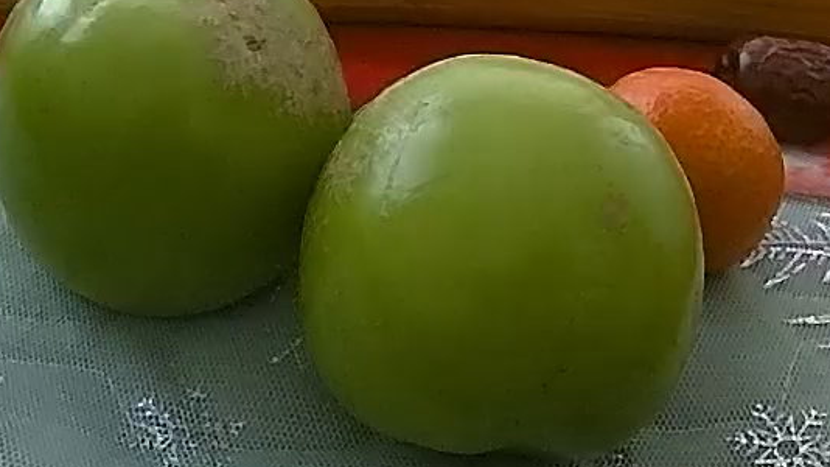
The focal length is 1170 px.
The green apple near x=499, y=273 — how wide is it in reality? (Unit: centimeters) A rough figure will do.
5 cm
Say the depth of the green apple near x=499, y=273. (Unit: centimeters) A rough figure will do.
14 cm
